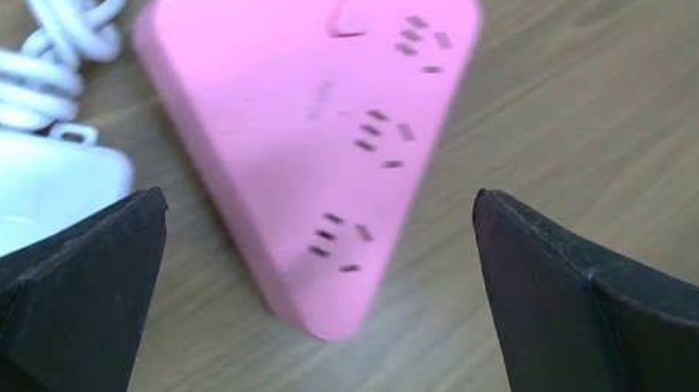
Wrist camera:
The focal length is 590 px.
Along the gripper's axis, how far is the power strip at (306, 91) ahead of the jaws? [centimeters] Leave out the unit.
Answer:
5.7
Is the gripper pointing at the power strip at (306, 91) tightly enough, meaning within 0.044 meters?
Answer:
yes
